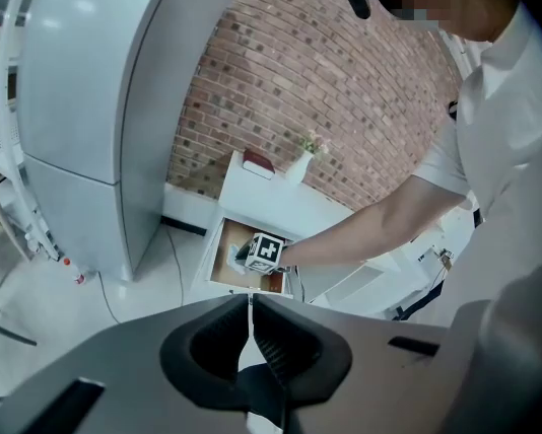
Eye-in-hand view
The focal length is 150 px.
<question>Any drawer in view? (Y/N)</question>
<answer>Y</answer>
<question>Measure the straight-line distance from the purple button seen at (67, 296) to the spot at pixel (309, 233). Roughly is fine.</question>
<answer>not in this picture</answer>
